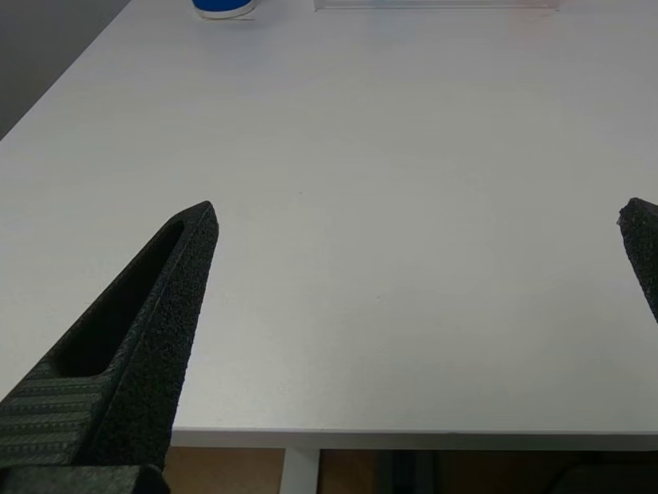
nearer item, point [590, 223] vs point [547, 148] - point [590, 223]
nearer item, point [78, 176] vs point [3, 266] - point [3, 266]
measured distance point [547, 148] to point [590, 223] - 7.5cm
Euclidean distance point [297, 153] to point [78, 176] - 14.4cm
